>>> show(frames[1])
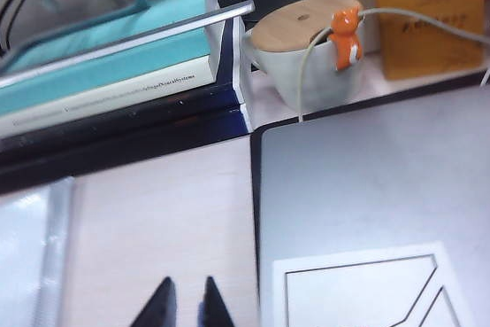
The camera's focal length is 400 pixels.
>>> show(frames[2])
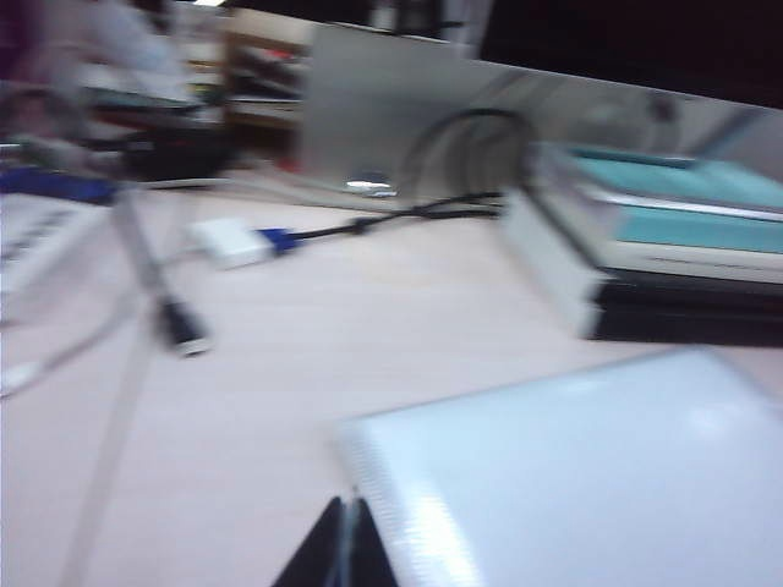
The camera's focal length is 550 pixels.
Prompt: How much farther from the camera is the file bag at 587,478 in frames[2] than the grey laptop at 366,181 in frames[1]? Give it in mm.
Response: 48 mm

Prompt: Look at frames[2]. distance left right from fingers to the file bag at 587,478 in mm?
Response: right by 114 mm

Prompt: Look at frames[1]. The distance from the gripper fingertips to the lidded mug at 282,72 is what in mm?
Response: about 283 mm

